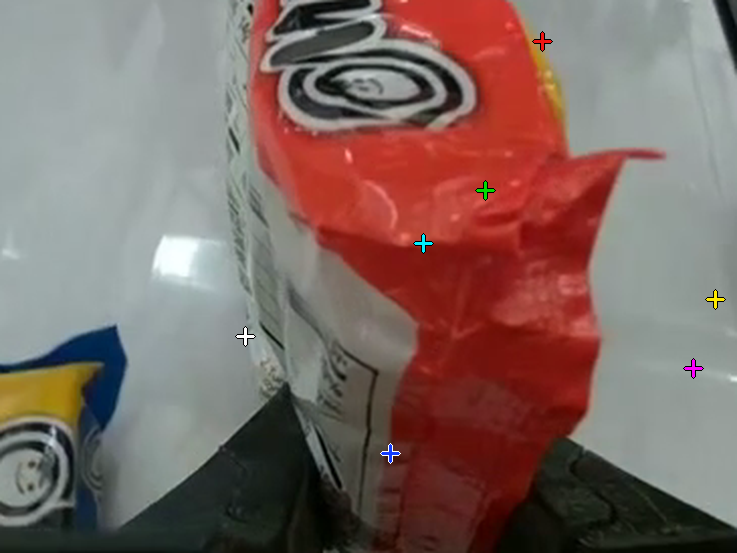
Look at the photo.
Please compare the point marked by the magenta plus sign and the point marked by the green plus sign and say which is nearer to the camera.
the point marked by the green plus sign
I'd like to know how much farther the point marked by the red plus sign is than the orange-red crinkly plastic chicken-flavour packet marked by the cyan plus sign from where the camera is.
roughly 216 mm
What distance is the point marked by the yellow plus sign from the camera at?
roughly 207 mm
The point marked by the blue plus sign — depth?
roughly 62 mm
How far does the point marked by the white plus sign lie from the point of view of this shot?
roughly 169 mm
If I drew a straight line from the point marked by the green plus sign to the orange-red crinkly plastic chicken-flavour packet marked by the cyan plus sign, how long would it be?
roughly 7 mm
